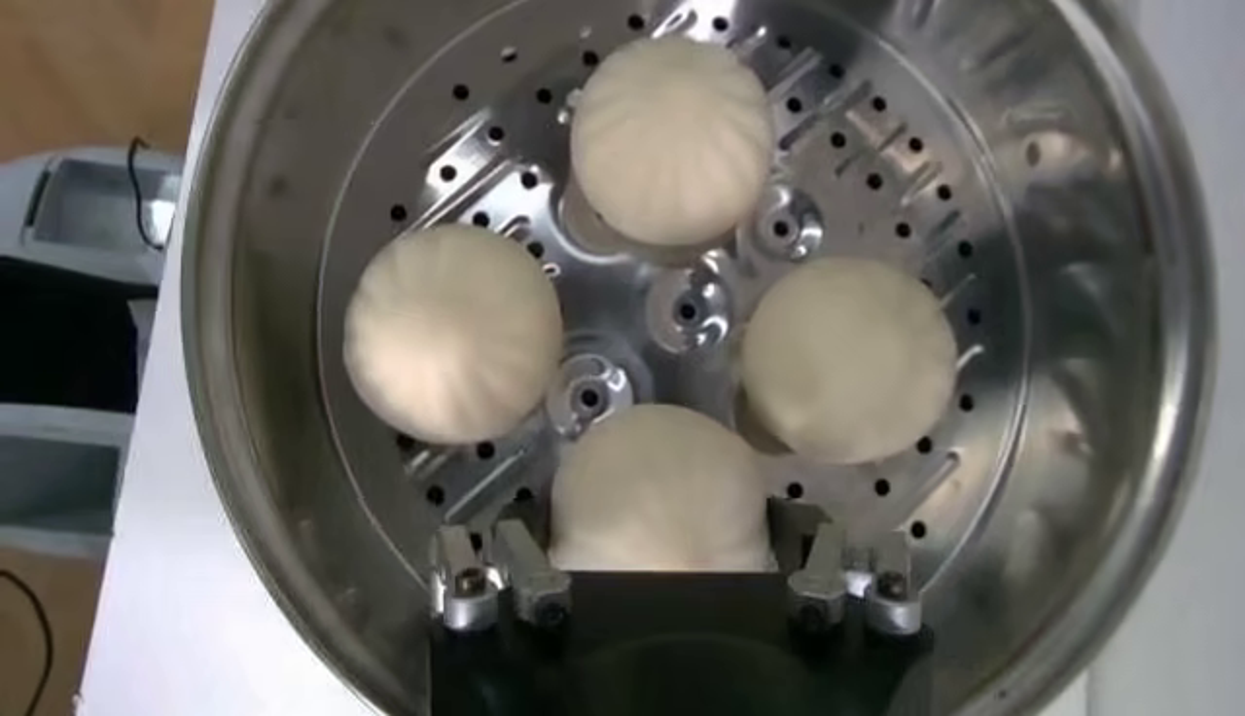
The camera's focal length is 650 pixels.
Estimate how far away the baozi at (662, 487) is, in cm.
23.3
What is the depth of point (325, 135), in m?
0.22
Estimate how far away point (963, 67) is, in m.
0.24
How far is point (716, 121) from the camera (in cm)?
22.1
